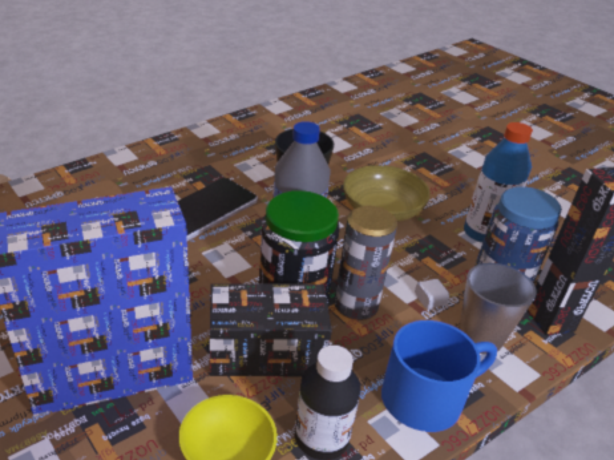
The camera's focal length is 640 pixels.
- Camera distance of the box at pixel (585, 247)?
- 70 centimetres
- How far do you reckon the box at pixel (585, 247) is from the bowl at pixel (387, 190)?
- 33 centimetres
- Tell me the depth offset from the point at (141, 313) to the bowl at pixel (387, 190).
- 40 centimetres
